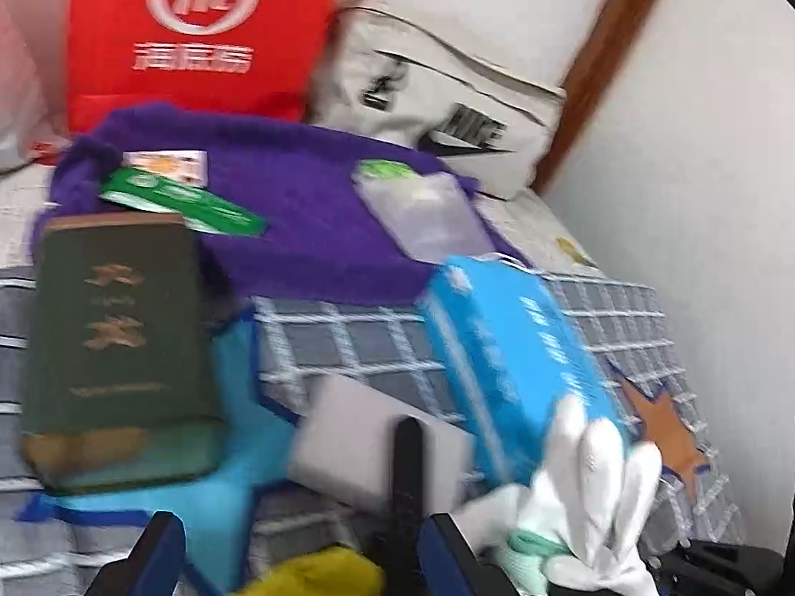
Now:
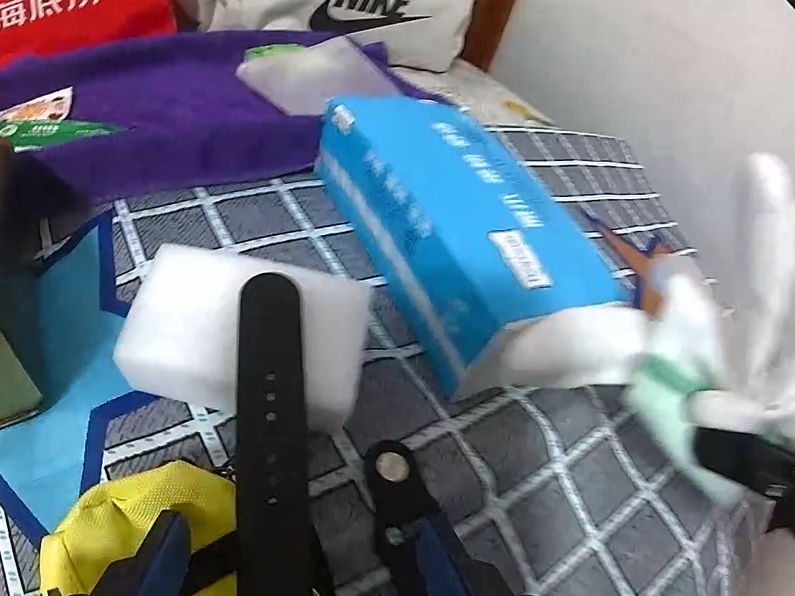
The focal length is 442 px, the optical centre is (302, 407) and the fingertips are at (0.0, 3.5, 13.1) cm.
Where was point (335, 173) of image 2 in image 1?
[438, 318]
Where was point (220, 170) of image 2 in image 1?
[348, 292]
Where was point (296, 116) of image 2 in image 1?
[416, 261]
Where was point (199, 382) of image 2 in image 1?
[351, 491]
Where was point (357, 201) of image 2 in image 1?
[455, 349]
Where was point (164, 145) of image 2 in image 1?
[310, 261]
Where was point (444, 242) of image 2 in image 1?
[523, 411]
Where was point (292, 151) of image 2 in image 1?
[405, 288]
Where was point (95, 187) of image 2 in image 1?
[246, 282]
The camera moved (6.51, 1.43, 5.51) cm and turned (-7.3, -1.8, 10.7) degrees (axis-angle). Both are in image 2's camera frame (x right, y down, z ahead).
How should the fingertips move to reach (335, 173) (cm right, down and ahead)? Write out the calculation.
Same point in image 1: (438, 318)
Lens distortion: significant, but it mostly cancels in the depth
Without the rotation = (438, 318) rotated by (7.3, 1.8, -10.7) degrees = (434, 230)
Parallax in x = 434 - 335 = 99 px
Pixels from centre = 434 - 302 = 132 px
Depth = (focal length * move right - pixels from centre * move ahead) / parallax = (442 * 6.51 - 132 * 5.51) / 99 = (2877.42 - 727.32) / 99 = 2150.1 / 99 = 21.7 cm
Right of the camera: about 1.8 cm
Down from the camera: about -12.8 cm
From the fingertips = (right, down, depth) - fingertips = (1.8, -12.8, 21.7) - (0.0, 3.5, 13.1) = (1.8, -16.3, 8.6) cm
Between the fingers? no
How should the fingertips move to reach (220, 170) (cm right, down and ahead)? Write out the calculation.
Same point in image 1: (348, 292)
Lens distortion: too large to triangulate
Depth by eye: about 21.0 cm
Right of the camera: about -4.4 cm
Down from the camera: about -12.8 cm
From the fingertips = (right, down, depth) - fingertips = (-4.4, -12.8, 21.0) - (0.0, 3.5, 13.1) = (-4.4, -16.3, 7.9) cm
Between the fingers? no
